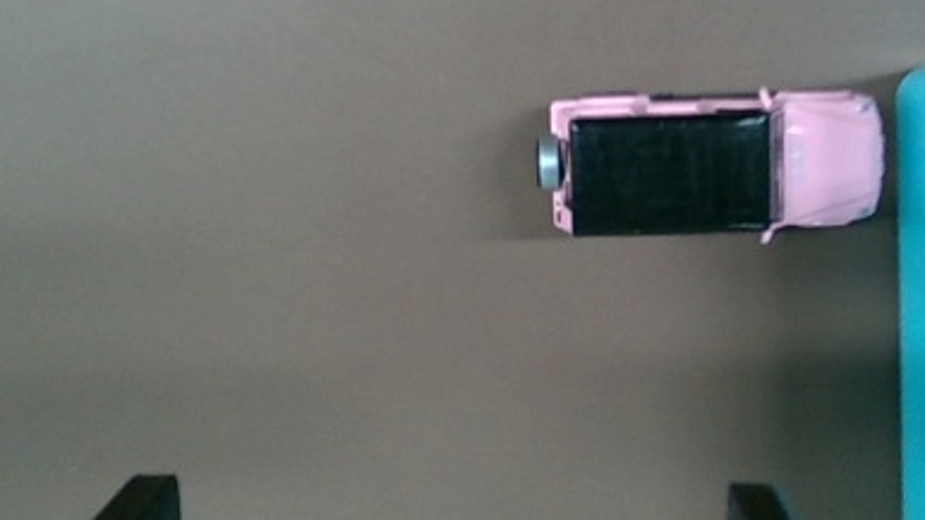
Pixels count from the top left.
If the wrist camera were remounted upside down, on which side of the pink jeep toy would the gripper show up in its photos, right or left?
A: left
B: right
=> B: right
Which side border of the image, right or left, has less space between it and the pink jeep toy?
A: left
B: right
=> B: right
